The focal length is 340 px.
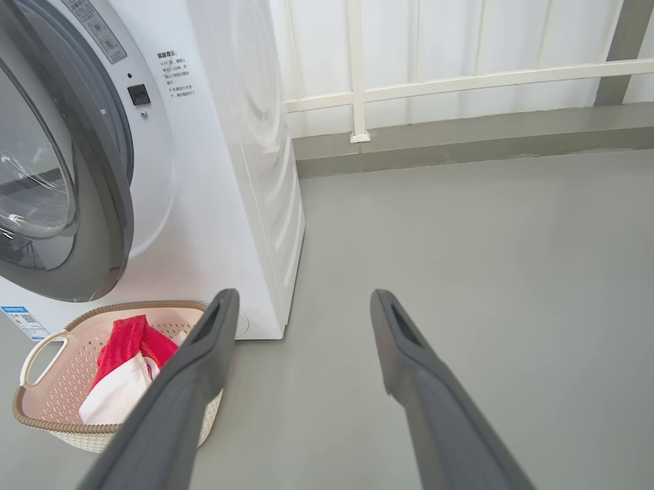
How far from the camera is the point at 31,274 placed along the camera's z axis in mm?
475

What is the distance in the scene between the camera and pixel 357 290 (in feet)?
2.596

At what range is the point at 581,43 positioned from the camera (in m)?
1.271

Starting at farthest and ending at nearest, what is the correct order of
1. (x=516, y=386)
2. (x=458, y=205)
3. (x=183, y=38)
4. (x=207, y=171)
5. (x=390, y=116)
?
(x=390, y=116) → (x=458, y=205) → (x=516, y=386) → (x=207, y=171) → (x=183, y=38)

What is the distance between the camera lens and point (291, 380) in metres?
0.604

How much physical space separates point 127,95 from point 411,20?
1.139m

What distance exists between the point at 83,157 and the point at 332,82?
117.1cm

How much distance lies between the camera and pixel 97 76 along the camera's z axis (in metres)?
0.398

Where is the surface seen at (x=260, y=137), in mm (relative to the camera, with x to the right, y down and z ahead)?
(-117, -186, 591)

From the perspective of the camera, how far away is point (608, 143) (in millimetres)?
1232

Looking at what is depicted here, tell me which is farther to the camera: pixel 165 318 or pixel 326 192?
pixel 326 192

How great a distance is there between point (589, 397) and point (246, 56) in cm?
75.5

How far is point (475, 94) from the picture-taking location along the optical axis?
1433mm

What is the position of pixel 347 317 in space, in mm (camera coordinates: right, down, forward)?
(43, 159, 726)

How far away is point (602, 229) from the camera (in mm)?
891

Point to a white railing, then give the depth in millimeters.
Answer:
[471,82], 1300 millimeters

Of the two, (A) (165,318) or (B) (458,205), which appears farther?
(B) (458,205)

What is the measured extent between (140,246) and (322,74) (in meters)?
1.058
